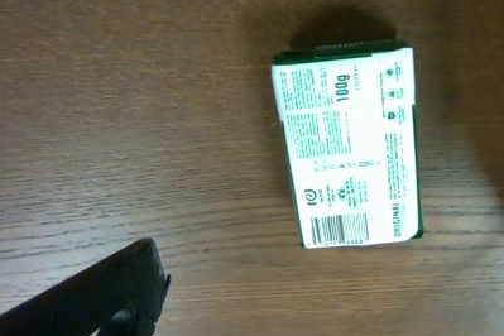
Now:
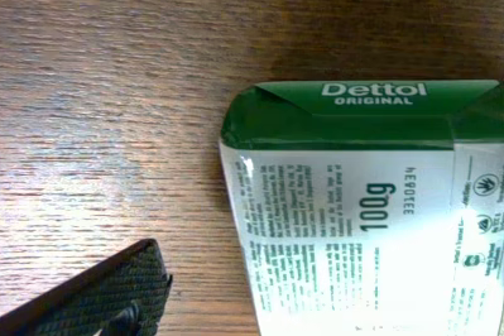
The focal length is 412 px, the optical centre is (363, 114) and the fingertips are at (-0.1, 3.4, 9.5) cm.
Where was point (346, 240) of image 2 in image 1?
[331, 108]
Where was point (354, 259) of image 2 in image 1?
[336, 120]
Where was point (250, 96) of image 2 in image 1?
[281, 52]
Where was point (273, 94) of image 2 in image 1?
[291, 50]
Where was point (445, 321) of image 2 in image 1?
[385, 156]
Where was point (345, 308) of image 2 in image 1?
[334, 152]
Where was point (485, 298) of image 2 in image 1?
[402, 139]
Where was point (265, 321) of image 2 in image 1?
[296, 165]
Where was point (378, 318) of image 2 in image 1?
[351, 158]
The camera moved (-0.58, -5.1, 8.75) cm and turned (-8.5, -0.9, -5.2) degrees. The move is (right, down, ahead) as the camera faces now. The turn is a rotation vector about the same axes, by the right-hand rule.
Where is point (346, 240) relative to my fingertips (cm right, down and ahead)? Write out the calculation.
Match in image 1: (331, 108)
Lens distortion: small
Corrected for the turn = (331, 108) rotated by (8.5, 0.9, 5.2) degrees = (341, 44)
Shift in y = 44 − 240 = -196 px
Pixels from centre = 44 − 114 = -70 px
Depth = (focal length × move down − pixels from centre × move ahead) ÷ shift = (412 × (-5.1) − (-70) × 8.75) ÷ (-196) = (-2101.2 − (-612.5)) ÷ (-196) = -1488.7 ÷ (-196) = 7.6 cm
Right of the camera = (x − centre x) × depth ÷ focal length = (346 − 363) × 7.6 ÷ 412 = -0.3 cm
Down from the camera = (y − centre y) × depth ÷ focal length = (240 − 114) × 7.6 ÷ 412 = 2.3 cm
From the fingertips = (right, down, depth) − fingertips = (-0.3, 2.3, 7.6) − (-0.1, 3.4, 9.5) = (-0.2, -1.1, -1.9) cm
Would closing now pinch that exact spot? maybe
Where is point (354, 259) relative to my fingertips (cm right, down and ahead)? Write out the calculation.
Match in image 1: (336, 120)
Lens distortion: small
Corrected for the turn = (336, 120) rotated by (8.5, 0.9, 5.2) degrees = (345, 56)
Shift in y = 56 − 259 = -203 px
Pixels from centre = 56 − 114 = -58 px
Depth = (focal length × move down − pixels from centre × move ahead) ÷ shift = (412 × (-5.1) − (-58) × 8.75) ÷ (-203) = (-2101.2 − (-507.5)) ÷ (-203) = -1593.7 ÷ (-203) = 7.9 cm
Right of the camera = (x − centre x) × depth ÷ focal length = (354 − 363) × 7.9 ÷ 412 = -0.2 cm
Down from the camera = (y − centre y) × depth ÷ focal length = (259 − 114) × 7.9 ÷ 412 = 2.8 cm
From the fingertips = (right, down, depth) − fingertips = (-0.2, 2.8, 7.9) − (-0.1, 3.4, 9.5) = (-0.1, -0.6, -1.6) cm
Would closing now pinch that exact spot? maybe
